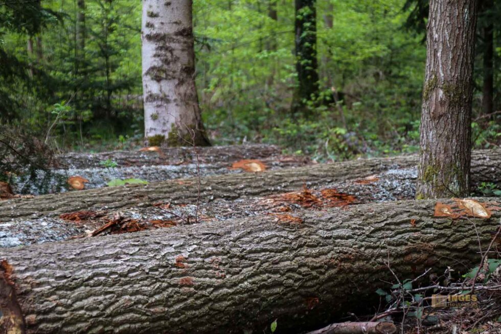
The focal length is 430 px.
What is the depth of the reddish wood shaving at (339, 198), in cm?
457.8
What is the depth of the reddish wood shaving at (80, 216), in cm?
382.0
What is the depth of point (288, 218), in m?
3.107
